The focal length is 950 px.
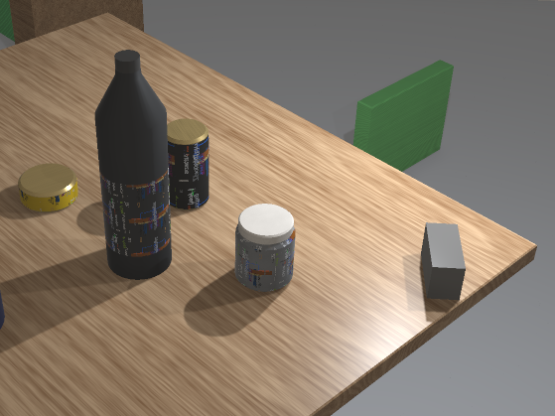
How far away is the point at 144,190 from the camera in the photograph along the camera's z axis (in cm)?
118.4

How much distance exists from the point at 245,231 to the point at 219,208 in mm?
202

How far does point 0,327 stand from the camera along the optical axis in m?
1.181

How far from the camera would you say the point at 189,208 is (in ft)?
4.556

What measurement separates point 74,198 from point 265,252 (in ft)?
1.133

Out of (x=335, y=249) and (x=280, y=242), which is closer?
(x=280, y=242)

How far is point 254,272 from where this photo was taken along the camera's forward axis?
4.048 feet

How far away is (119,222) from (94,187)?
237mm

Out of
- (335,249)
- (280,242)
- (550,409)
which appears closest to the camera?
(280,242)

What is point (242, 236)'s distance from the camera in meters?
1.222

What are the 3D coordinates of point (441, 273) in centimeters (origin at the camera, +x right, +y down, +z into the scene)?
(21.1, 8.5, 123.5)

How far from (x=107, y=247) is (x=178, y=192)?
156 mm

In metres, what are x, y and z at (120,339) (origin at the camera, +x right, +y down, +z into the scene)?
(-0.195, 0.163, 1.177)

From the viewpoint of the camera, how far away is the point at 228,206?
1.409m

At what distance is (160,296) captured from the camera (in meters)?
1.243

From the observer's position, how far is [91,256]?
4.273 ft
